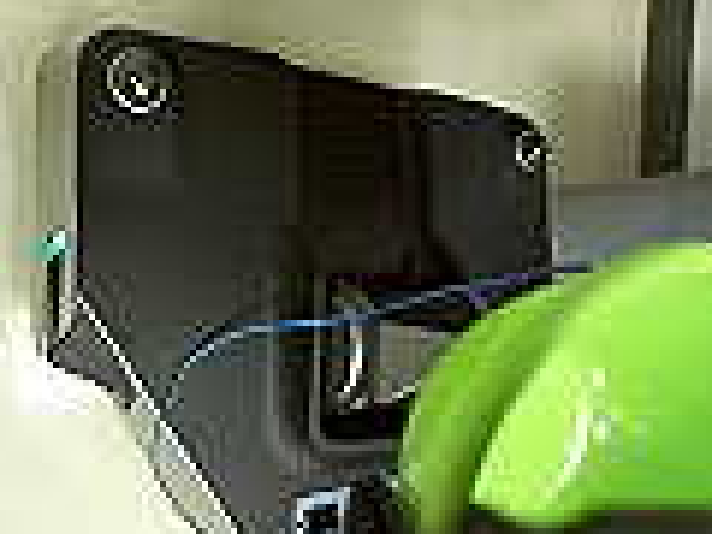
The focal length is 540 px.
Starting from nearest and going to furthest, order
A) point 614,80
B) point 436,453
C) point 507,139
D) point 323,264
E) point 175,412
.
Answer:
point 436,453
point 175,412
point 323,264
point 507,139
point 614,80

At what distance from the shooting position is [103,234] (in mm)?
461

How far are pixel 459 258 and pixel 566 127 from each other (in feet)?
2.516

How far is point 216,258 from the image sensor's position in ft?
1.671

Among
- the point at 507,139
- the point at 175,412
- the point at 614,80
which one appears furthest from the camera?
the point at 614,80

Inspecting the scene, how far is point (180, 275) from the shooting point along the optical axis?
19.34 inches

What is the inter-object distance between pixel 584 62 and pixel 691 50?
0.925ft

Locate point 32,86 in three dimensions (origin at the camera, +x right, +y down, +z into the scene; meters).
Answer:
(-0.430, -0.242, 0.677)

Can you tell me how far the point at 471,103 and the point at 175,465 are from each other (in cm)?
57.2

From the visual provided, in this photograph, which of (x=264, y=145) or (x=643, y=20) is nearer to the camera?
(x=264, y=145)

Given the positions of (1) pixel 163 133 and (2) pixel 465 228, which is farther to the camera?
(2) pixel 465 228

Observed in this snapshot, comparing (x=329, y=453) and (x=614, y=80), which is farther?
(x=614, y=80)

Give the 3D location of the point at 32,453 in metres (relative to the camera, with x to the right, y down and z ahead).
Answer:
(-0.452, 0.263, 0.712)

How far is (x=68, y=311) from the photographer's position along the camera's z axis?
17.88 inches

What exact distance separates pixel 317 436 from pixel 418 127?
40.3 centimetres

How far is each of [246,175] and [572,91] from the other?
103.6 centimetres

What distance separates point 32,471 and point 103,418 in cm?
11.4

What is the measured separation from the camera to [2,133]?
0.660m

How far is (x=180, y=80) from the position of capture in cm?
50.5

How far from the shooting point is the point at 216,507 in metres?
0.493

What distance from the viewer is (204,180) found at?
1.676 ft

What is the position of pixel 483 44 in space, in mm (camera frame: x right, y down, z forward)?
(258, -457, 1136)

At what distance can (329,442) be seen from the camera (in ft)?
1.742
